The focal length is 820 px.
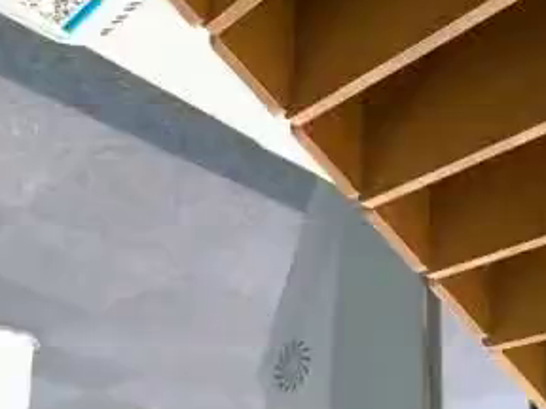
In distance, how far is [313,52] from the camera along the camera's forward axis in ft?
0.547

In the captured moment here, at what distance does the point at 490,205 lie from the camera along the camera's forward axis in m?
0.177

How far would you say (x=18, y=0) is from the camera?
23.5 cm

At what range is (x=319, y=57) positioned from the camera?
0.540 feet

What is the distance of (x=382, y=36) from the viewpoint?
6.02 inches

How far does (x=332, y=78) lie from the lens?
0.159 meters

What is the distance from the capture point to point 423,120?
0.557 ft
